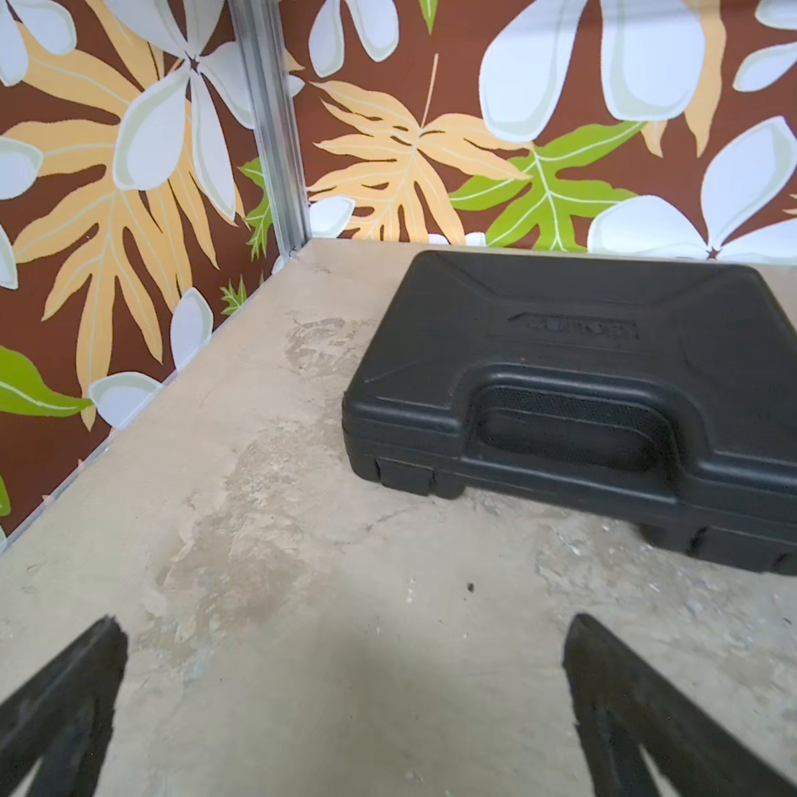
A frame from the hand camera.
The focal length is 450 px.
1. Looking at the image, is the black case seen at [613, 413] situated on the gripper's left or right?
right
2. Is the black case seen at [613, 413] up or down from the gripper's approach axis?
down
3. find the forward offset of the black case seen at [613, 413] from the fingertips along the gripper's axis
5.3 inches
